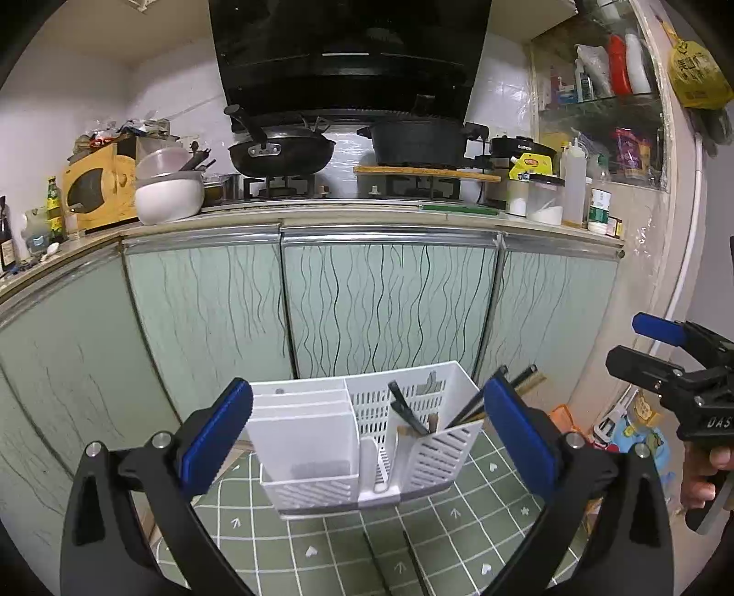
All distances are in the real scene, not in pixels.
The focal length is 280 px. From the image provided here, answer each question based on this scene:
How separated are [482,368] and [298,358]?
17.87 inches

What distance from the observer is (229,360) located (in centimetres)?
64.4

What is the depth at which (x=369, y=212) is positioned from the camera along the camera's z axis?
0.52 meters

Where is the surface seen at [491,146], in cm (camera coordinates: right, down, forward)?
(45.4, -57.3, 83.5)

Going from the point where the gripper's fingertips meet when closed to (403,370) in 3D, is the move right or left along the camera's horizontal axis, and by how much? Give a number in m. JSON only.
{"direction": "right", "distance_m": 0.042}

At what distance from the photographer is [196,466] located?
6.1 centimetres

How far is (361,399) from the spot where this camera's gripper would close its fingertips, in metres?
0.20

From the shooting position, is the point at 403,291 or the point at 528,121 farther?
the point at 528,121

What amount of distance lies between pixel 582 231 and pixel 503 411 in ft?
2.28

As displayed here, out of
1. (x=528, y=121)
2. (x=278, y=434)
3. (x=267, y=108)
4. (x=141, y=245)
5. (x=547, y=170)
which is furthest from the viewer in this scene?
(x=528, y=121)

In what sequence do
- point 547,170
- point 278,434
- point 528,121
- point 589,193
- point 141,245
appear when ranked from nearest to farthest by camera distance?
point 278,434
point 141,245
point 589,193
point 547,170
point 528,121

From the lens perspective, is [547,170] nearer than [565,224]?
No

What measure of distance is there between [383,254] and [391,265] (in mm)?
27

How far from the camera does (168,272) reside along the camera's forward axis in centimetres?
54.1

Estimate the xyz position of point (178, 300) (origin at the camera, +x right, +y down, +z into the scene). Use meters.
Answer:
(-0.451, -0.008, 0.571)

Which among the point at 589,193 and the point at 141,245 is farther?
the point at 589,193

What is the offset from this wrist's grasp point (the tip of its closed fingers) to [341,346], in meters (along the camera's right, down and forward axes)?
(-0.055, 0.063, 0.504)

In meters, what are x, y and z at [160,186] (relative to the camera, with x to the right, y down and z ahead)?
(-0.452, -0.258, 0.458)

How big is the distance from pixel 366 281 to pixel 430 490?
0.40m

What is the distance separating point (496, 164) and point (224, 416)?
1.02m

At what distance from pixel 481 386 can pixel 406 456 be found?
50.2 centimetres

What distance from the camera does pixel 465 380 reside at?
29.9 centimetres

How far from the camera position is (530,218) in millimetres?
602

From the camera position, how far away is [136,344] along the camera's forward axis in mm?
580

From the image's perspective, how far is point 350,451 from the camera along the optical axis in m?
0.25

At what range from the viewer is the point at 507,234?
1.718 ft

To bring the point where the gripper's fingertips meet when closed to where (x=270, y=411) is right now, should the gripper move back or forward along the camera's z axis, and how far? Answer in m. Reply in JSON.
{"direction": "forward", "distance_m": 0.109}
